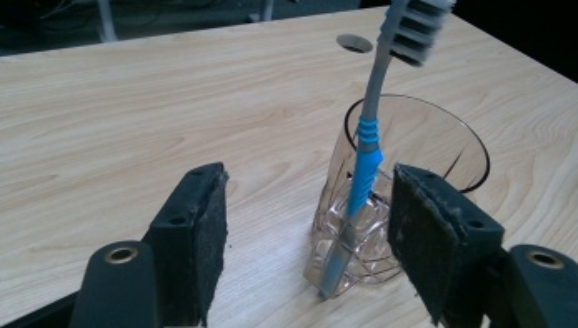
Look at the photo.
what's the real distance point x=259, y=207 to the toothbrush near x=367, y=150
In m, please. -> 0.134
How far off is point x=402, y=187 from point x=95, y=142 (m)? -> 0.265
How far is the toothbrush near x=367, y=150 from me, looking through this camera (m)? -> 0.152
